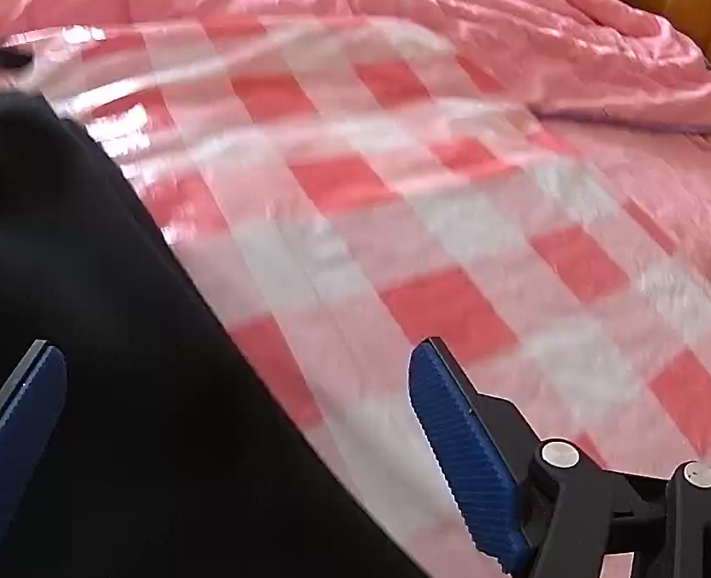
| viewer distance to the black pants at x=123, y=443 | 17.5 centimetres. |
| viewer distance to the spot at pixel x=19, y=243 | 21.3 centimetres. |
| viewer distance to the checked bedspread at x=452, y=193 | 33.5 centimetres. |
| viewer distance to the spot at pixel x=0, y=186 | 22.8 centimetres. |
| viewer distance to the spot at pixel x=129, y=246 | 23.1 centimetres. |
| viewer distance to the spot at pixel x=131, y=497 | 16.3 centimetres. |
